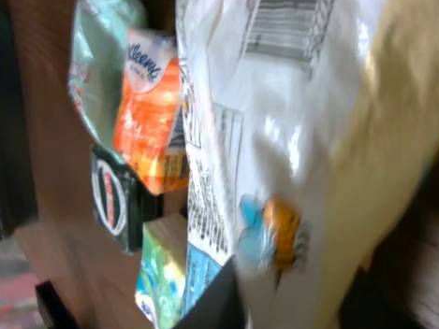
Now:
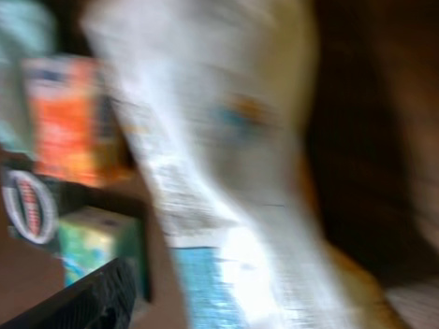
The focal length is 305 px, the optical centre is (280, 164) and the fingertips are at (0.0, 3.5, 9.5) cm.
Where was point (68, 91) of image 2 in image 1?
[152, 89]
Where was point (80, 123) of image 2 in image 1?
[155, 128]
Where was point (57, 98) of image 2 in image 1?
[142, 93]
